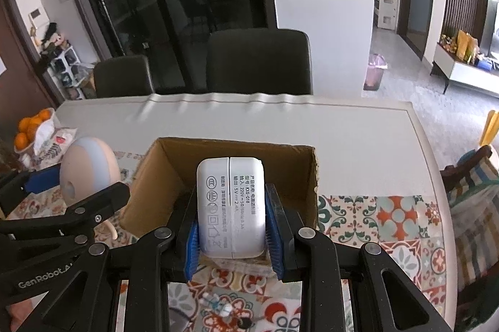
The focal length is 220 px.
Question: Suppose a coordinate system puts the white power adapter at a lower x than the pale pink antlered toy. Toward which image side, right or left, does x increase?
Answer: Left

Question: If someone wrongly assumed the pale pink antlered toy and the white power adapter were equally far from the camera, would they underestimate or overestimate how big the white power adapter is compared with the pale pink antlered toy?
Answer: Overestimate

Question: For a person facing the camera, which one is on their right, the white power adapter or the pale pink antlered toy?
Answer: The pale pink antlered toy

